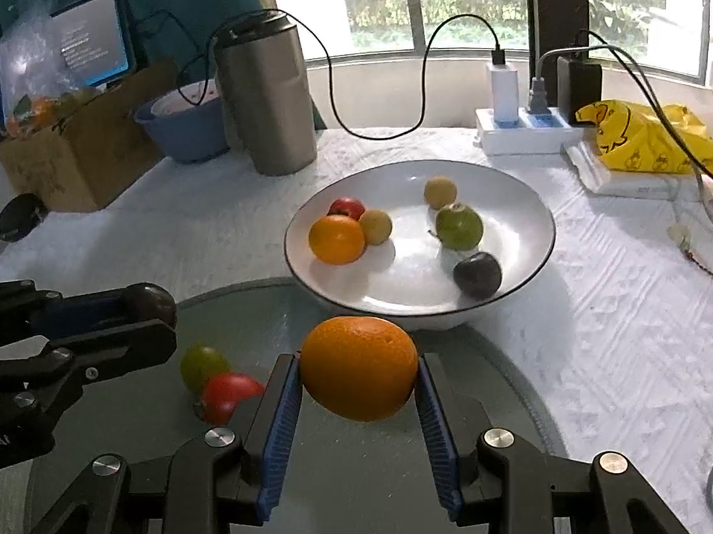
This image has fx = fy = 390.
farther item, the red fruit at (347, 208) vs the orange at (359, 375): red fruit
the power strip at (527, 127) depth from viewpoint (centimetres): 34
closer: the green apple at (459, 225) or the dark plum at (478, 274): dark plum
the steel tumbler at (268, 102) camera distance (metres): 0.35
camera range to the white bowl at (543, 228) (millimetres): 227
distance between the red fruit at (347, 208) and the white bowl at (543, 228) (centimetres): 13
